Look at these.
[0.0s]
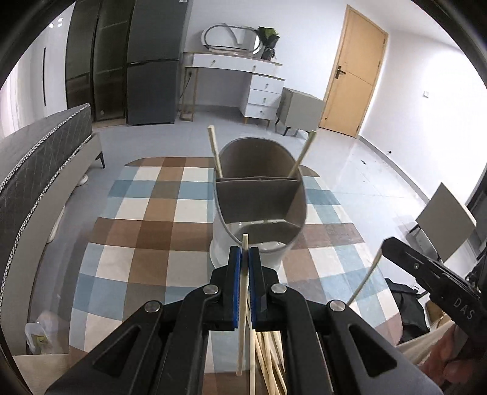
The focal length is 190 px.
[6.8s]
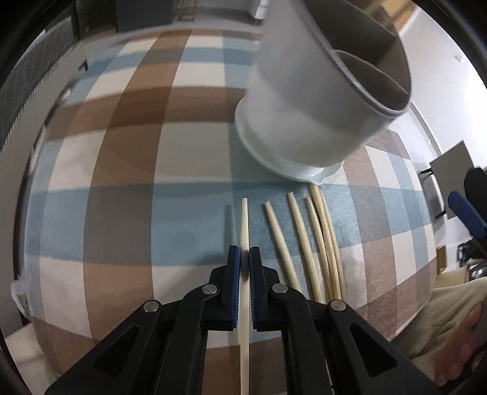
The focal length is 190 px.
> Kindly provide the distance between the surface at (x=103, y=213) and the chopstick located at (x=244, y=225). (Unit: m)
0.114
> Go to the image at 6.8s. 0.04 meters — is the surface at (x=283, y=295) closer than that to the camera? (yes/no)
no
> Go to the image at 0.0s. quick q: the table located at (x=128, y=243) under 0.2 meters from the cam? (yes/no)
no
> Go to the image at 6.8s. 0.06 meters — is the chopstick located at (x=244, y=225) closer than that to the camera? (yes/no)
no
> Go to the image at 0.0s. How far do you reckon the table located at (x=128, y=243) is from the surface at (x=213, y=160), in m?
0.327
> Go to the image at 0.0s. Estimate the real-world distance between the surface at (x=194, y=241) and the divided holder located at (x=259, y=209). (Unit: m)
0.136
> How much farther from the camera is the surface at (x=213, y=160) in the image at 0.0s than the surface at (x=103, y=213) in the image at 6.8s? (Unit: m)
0.394
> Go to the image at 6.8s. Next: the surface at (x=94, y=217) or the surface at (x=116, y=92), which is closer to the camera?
surface at (x=94, y=217)
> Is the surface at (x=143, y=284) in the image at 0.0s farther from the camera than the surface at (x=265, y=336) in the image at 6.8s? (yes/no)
yes
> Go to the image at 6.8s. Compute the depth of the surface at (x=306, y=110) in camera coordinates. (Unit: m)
0.103
